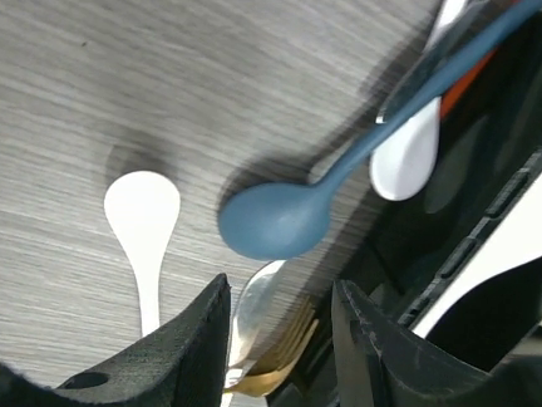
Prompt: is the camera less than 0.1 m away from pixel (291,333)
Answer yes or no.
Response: no

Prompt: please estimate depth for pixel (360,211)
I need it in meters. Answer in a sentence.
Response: The distance between the lens and pixel (360,211) is 0.212 m.

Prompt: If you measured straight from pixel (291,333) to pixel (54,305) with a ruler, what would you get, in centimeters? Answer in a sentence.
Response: The estimated distance from pixel (54,305) to pixel (291,333) is 10.7 cm.

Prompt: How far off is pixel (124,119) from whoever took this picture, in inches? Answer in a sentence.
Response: The z-distance from the camera to pixel (124,119) is 6.5 in.

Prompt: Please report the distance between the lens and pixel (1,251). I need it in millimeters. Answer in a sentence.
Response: The distance from the camera to pixel (1,251) is 182 mm.

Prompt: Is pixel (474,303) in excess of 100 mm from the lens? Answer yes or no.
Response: yes

